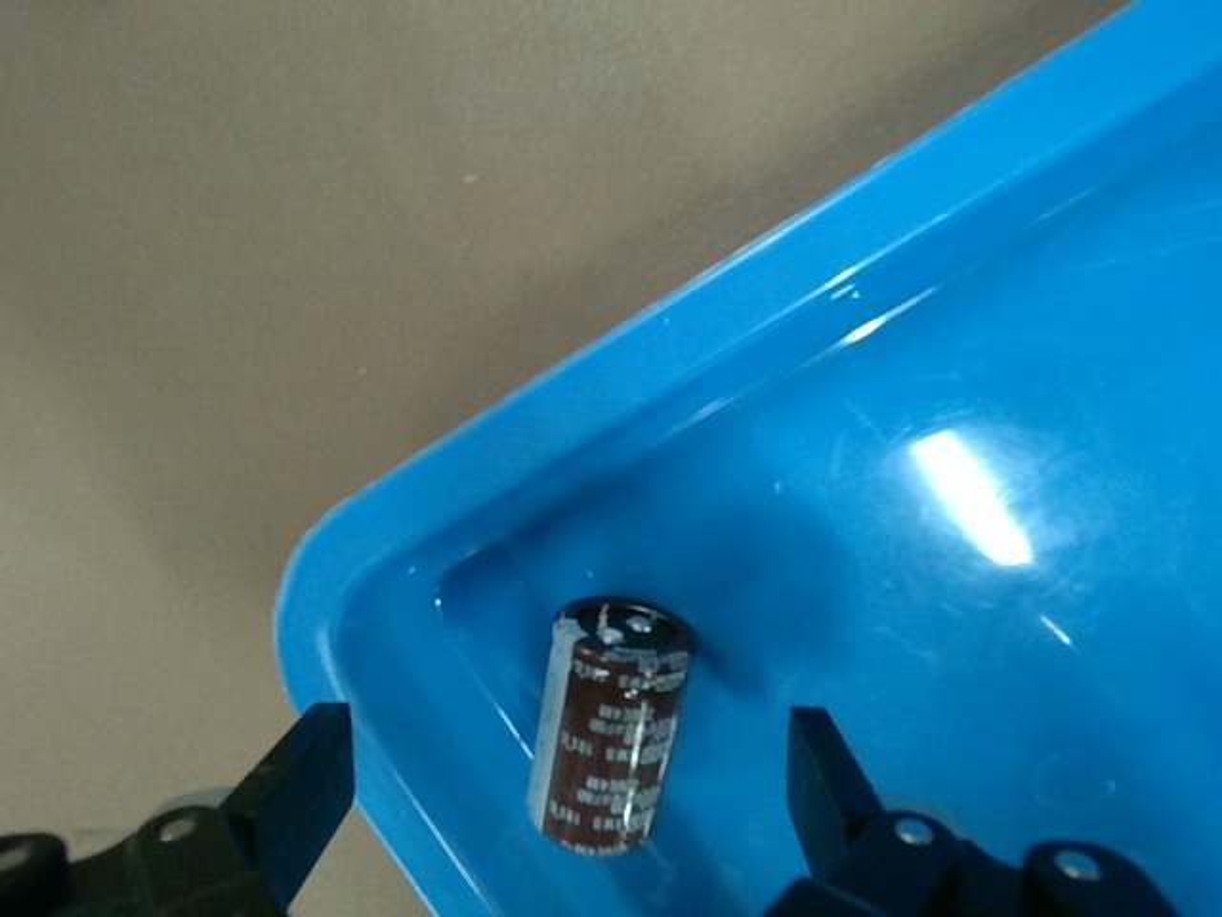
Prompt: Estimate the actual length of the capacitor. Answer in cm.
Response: 5.1

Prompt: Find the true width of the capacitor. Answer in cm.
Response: 2.6

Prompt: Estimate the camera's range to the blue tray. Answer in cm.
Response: 15.4

